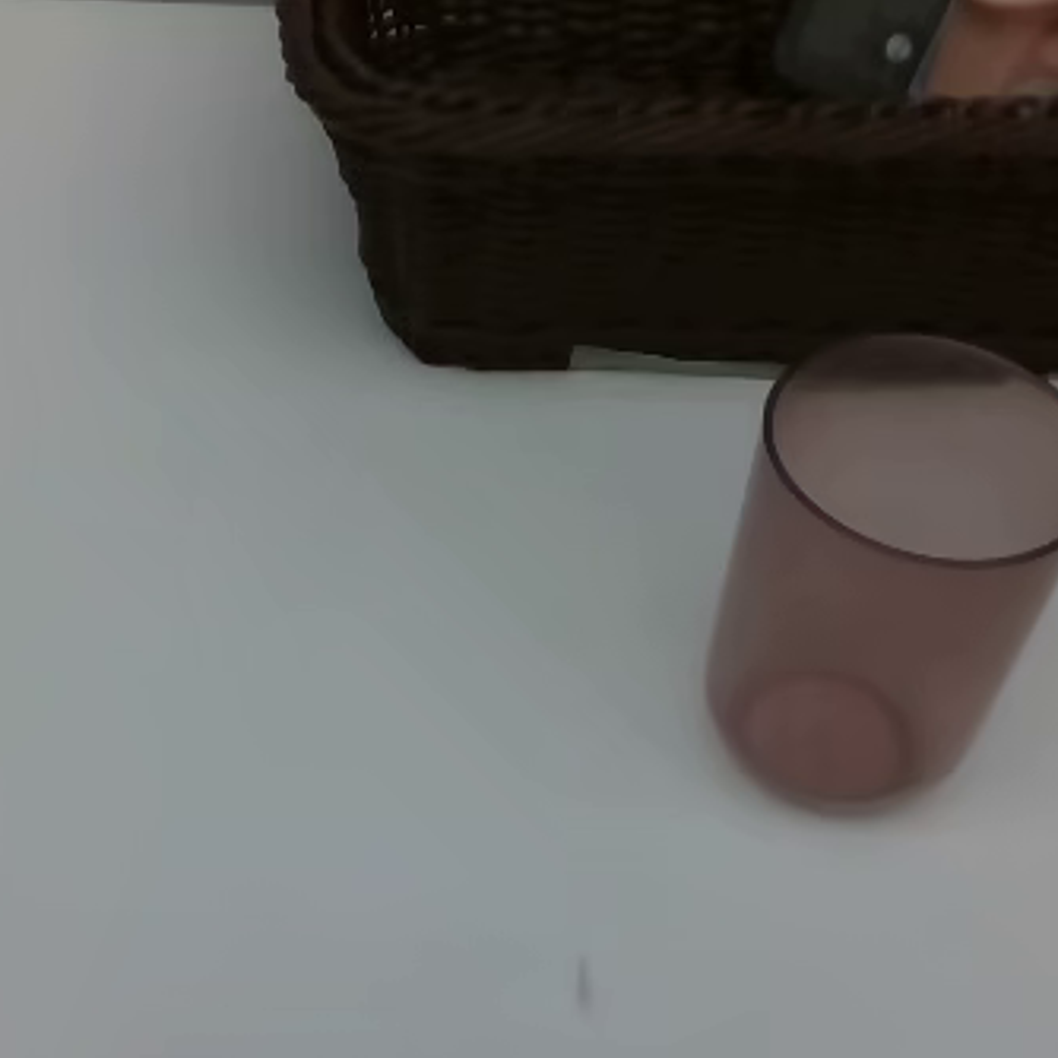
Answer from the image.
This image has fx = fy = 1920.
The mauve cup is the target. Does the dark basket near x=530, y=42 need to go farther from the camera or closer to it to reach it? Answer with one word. closer
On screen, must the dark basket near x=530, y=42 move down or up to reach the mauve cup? down
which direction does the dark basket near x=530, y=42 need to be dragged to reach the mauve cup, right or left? right
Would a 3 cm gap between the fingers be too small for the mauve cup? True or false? True.
